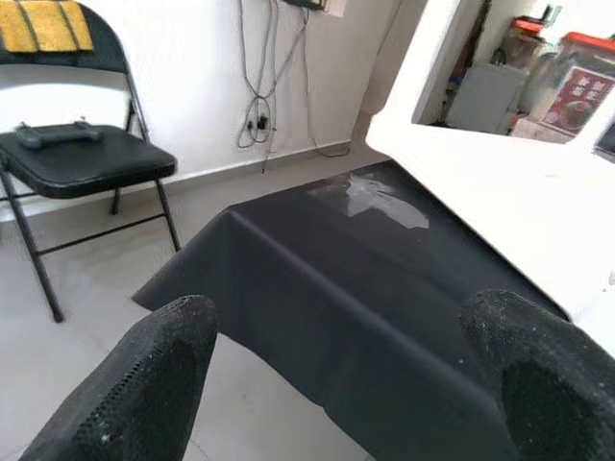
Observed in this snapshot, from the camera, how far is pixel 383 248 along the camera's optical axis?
31.3 centimetres

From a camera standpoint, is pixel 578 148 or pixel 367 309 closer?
pixel 367 309

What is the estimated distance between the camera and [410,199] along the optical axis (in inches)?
16.02

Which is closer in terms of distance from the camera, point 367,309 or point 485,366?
point 485,366

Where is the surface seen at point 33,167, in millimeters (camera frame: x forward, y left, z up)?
(891, 631, 145)

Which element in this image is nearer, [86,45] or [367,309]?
[367,309]

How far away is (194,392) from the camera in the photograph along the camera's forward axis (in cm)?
8.5

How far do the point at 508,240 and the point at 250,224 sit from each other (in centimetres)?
23.3

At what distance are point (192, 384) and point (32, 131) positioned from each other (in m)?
1.20

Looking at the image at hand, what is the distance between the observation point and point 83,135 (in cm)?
106.7

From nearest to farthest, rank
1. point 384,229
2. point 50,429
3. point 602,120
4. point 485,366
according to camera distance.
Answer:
point 50,429, point 485,366, point 384,229, point 602,120

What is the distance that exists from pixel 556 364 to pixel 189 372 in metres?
0.07

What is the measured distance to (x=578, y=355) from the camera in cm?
6.7

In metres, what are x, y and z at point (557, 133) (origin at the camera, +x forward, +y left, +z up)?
(1.223, -0.795, 0.309)

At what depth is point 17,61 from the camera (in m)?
0.97

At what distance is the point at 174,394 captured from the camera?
0.07m

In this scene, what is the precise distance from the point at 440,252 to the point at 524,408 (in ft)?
0.87

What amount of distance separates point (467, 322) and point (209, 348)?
0.208 ft

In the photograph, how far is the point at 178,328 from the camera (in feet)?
0.26

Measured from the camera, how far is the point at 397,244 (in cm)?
32.3

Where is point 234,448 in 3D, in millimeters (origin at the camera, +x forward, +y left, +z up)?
(836, 155, -469)

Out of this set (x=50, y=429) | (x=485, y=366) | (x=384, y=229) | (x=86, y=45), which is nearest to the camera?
(x=50, y=429)

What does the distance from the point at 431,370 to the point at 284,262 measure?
0.12 m
